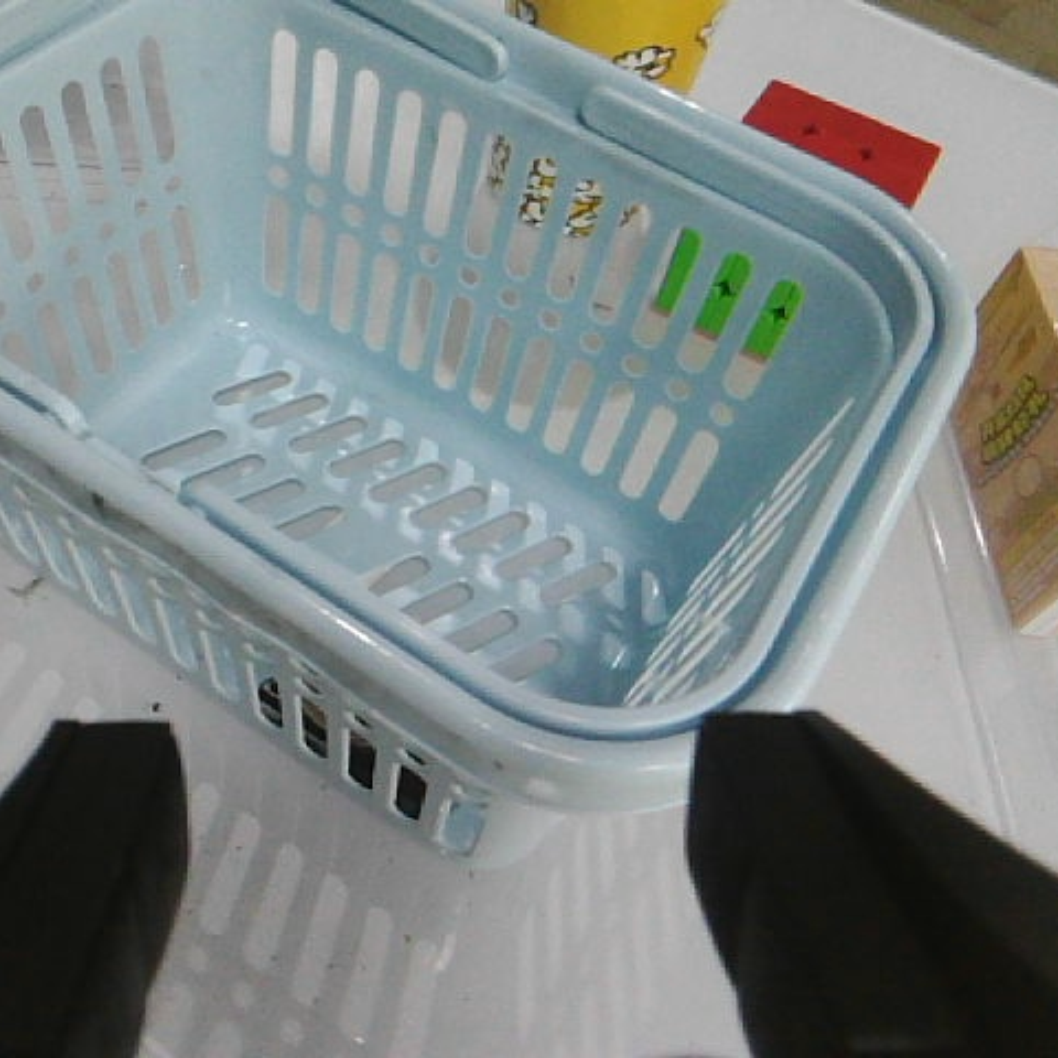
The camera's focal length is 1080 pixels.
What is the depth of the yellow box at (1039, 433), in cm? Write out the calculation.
True size ≈ 17.1 cm
Edges: (1039, 250), (1039, 633)
Size in pixels = 633 - 250 = 383 px
Depth = focal length × true size / size in pixels = 1080 × 17.1 / 383 = 48.2 cm
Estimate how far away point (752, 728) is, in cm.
10.8
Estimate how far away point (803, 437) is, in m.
0.366
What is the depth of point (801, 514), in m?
0.279
